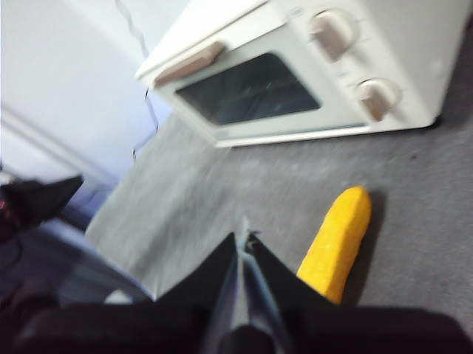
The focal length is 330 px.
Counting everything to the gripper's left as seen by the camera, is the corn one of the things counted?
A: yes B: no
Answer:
B: no
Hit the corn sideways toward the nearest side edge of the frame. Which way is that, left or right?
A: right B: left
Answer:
A: right
